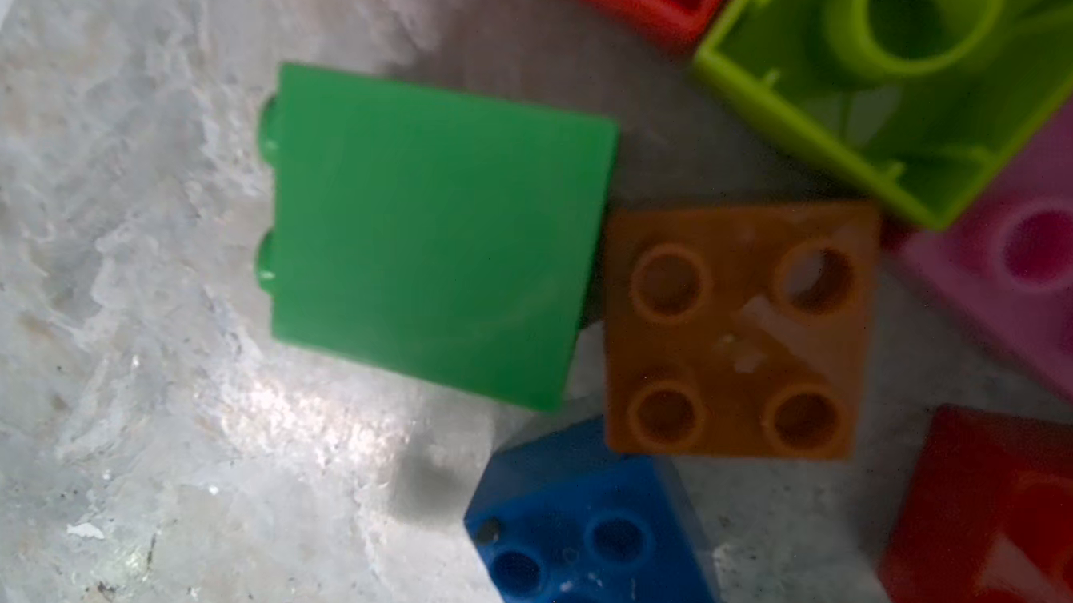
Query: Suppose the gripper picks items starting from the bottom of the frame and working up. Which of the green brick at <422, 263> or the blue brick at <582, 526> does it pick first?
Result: the blue brick
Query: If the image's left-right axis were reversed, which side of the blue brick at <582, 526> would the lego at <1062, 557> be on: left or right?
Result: left
